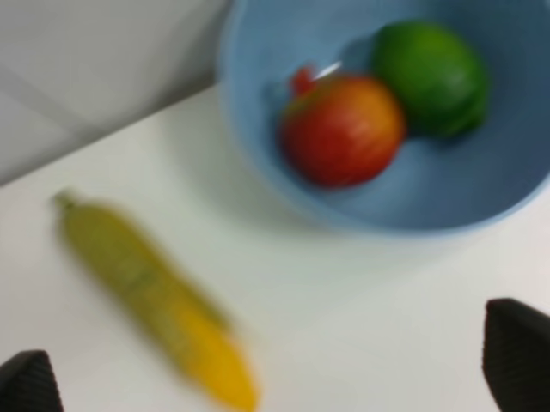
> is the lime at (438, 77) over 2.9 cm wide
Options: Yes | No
Yes
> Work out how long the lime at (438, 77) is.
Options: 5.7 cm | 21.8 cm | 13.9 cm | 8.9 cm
8.9 cm
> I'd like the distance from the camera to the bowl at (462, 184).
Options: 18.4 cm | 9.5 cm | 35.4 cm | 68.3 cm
35.4 cm
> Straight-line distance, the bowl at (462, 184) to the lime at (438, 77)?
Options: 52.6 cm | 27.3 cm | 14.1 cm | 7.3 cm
7.3 cm
